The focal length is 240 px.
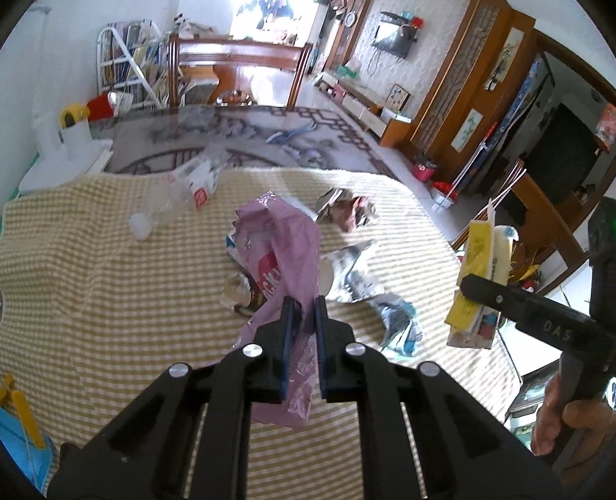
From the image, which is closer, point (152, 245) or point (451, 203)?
point (152, 245)

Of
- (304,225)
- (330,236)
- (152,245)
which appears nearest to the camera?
(304,225)

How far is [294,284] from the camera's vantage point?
122 mm

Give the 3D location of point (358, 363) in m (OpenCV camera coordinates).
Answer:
(0.017, 0.037, 0.072)

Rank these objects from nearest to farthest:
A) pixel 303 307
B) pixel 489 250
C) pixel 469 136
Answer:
pixel 303 307 < pixel 489 250 < pixel 469 136

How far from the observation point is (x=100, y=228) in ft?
0.795

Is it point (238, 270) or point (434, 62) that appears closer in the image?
point (238, 270)

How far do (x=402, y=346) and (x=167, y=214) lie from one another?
0.332 metres

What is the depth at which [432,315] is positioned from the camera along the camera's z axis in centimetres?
31.0

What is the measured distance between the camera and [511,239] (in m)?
0.163

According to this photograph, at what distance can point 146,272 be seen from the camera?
0.778 feet

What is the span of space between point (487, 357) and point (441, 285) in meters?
0.154

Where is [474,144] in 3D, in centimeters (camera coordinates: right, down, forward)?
(160.7, -99.7, 174.2)

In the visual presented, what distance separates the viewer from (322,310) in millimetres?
107

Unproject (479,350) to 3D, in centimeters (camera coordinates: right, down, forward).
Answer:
(27.3, 16.2, 28.9)

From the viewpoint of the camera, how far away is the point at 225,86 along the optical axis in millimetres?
553

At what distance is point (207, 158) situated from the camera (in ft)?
0.964

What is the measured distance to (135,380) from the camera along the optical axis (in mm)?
166

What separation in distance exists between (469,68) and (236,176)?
101.52 inches

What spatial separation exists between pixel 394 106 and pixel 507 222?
2089 mm

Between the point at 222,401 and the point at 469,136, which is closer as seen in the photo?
the point at 222,401

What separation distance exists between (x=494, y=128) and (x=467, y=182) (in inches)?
25.67

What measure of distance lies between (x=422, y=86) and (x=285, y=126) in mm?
2599
